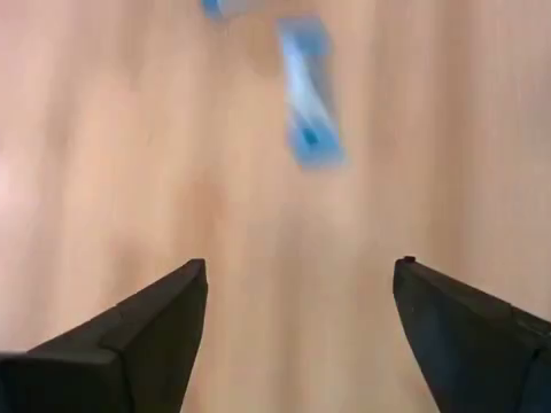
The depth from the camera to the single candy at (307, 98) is 0.259m.
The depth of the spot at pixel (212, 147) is 0.262m.
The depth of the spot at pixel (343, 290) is 0.250m.
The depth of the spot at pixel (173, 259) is 0.260m.
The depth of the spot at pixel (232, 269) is 0.256m.
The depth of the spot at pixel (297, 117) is 0.258m.
